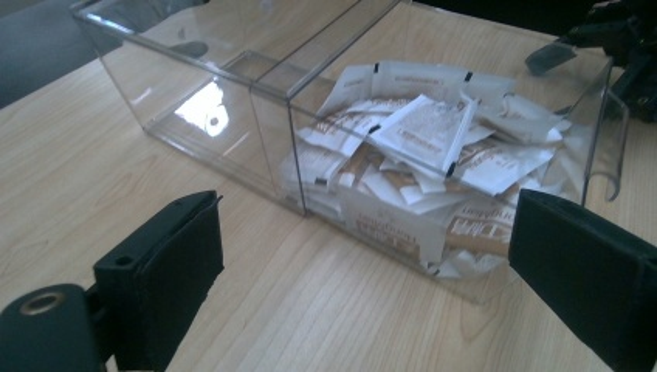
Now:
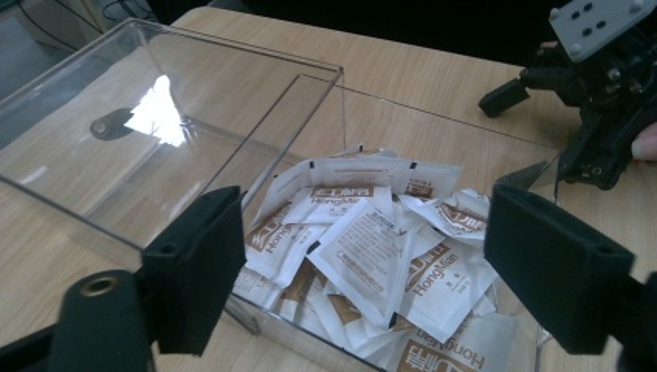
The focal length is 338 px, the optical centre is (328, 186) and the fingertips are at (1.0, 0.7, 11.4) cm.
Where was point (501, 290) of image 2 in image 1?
[547, 173]
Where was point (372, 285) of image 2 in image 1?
[430, 149]
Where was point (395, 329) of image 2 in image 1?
[449, 190]
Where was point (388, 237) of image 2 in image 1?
[446, 117]
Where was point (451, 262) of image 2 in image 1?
[499, 153]
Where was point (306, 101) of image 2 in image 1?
[376, 5]
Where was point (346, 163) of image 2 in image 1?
[408, 69]
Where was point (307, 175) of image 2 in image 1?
[368, 84]
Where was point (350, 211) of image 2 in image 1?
[410, 104]
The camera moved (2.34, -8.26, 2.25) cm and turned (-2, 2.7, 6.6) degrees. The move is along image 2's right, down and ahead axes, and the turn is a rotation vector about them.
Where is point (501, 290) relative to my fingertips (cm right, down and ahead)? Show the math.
Match in image 1: (547, 173)
Lens distortion: small
Without the rotation = (547, 173) rotated by (2, -2.7, -6.6) degrees = (522, 138)
Parallax in y = 138 - 290 = -152 px
Pixels from centre = 138 - 186 = -48 px
Depth = (focal length * move down - pixels from centre * move ahead) / parallax = (338 * (-8.26) - (-48) * 2.25) / (-152) = (-2791.88 - (-108)) / (-152) = -2683.88 / (-152) = 17.7 cm
Right of the camera = (x - centre x) * depth / focal length = (501 - 328) * 17.7 / 338 = 9.1 cm
Down from the camera = (y - centre y) * depth / focal length = (290 - 186) * 17.7 / 338 = 5.4 cm
Offset = (right, down, depth) - fingertips = (9.1, 5.4, 17.7) - (1.0, 0.7, 11.4) = (8.1, 4.7, 6.3) cm
Would closing now pinch that exact spot? no
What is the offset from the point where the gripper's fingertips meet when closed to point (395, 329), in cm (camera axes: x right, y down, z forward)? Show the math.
Match in image 1: (449, 190)
Lens distortion: small
Without the rotation = (449, 190) rotated by (2, -2.7, -6.6) degrees = (430, 165)
Parallax in y = 165 - 329 = -164 px
Pixels from centre = 165 - 186 = -21 px
Depth = (focal length * move down - pixels from centre * move ahead) / parallax = (338 * (-8.26) - (-21) * 2.25) / (-164) = (-2791.88 - (-47.25)) / (-164) = -2744.63 / (-164) = 16.7 cm
Right of the camera = (x - centre x) * depth / focal length = (395 - 328) * 16.7 / 338 = 3.3 cm
Down from the camera = (y - centre y) * depth / focal length = (329 - 186) * 16.7 / 338 = 7.1 cm
Offset = (right, down, depth) - fingertips = (3.3, 7.1, 16.7) - (1.0, 0.7, 11.4) = (2.3, 6.4, 5.3) cm
Would closing now pinch that exact spot? no
